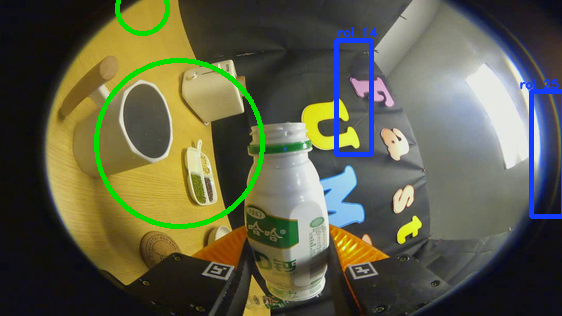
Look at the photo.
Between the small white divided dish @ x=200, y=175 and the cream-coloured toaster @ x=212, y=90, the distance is 29 centimeters.
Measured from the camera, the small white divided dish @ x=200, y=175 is 43 centimeters away.
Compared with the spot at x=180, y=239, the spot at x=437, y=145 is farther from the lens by 138 centimeters.
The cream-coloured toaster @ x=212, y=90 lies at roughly 46 centimeters from the camera.
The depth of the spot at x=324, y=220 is 10 centimeters.
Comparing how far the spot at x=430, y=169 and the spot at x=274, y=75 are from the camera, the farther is the spot at x=430, y=169.
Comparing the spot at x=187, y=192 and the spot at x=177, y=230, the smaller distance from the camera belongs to the spot at x=177, y=230.
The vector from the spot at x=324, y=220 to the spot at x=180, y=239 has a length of 26 centimeters.
